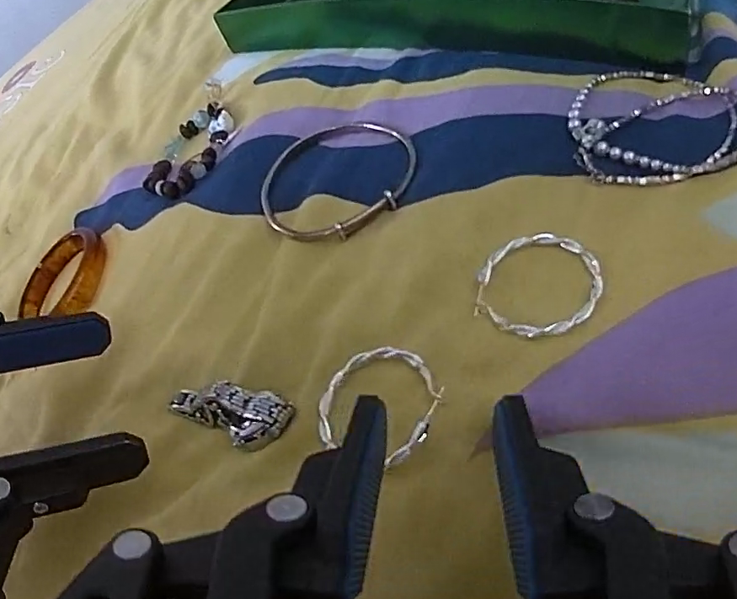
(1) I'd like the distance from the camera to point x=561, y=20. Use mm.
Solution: Point x=561, y=20 sits 198 millimetres from the camera.
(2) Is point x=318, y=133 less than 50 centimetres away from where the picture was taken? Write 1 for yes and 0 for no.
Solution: 1
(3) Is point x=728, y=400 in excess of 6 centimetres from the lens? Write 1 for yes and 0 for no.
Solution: 1
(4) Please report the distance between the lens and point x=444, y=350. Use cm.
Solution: The camera is separated from point x=444, y=350 by 15.5 centimetres.
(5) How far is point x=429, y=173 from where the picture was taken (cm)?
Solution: From the lens, point x=429, y=173 is about 20.3 centimetres away.
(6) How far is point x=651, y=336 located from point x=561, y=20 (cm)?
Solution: The estimated distance from point x=561, y=20 to point x=651, y=336 is 15.5 centimetres.
